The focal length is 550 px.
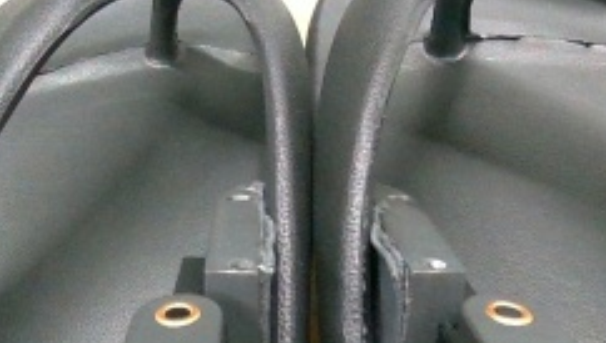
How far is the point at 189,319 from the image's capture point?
69 millimetres

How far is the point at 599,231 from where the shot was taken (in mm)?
158

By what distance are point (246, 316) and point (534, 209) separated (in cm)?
11.5

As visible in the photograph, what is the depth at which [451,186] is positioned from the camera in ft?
0.541

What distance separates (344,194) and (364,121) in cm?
1.4

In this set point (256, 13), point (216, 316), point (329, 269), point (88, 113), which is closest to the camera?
point (216, 316)

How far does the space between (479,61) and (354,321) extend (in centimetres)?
13.0

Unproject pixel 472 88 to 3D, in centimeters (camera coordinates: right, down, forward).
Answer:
(5.5, -2.7, 18.3)

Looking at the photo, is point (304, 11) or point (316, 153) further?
point (304, 11)

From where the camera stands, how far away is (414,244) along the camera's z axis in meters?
0.084

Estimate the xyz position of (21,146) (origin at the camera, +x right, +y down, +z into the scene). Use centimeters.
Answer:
(-9.2, -0.8, 17.3)

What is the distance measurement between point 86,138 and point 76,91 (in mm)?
20

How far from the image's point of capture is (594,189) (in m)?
0.167

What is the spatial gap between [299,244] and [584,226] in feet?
0.340

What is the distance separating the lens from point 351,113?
0.327 feet

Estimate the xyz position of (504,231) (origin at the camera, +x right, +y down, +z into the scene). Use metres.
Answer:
(0.055, 0.017, 0.154)

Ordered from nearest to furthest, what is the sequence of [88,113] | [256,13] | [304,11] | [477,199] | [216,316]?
1. [216,316]
2. [256,13]
3. [477,199]
4. [88,113]
5. [304,11]

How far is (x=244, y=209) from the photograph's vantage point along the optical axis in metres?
0.093

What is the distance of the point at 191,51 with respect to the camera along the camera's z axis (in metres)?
0.197

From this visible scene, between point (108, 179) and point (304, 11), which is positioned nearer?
point (108, 179)

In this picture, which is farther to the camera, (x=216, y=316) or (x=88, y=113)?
(x=88, y=113)

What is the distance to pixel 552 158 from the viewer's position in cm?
17.2
